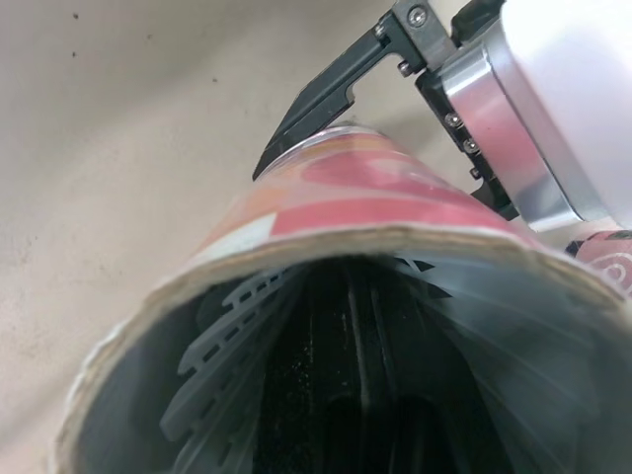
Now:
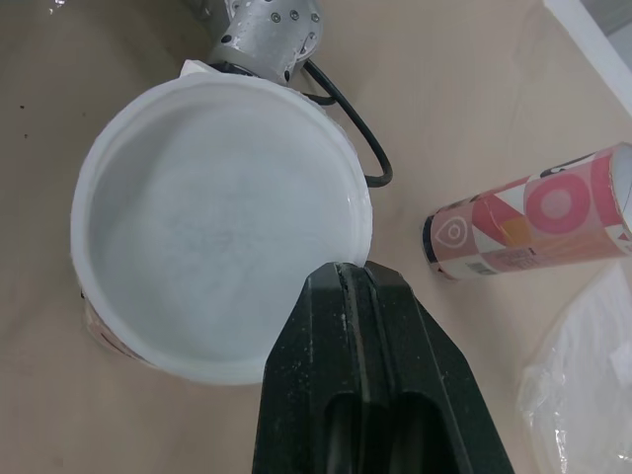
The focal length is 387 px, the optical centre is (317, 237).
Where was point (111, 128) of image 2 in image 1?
moved
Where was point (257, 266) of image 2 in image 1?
out of view
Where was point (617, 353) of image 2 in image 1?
out of view
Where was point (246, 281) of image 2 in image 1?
out of view
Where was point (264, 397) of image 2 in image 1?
on the gripper
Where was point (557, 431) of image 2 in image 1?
out of view
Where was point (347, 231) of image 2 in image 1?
out of view
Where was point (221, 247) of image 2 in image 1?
out of view
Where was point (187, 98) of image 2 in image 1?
moved
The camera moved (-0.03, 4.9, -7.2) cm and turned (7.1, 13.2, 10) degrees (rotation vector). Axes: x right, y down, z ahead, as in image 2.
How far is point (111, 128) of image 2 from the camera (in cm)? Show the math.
In image 1: it moved, so can't triangulate
Estimated depth ≈ 7.8 cm
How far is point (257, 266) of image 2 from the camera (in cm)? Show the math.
In image 1: out of view, so can't triangulate
Estimated depth ≈ 10.6 cm
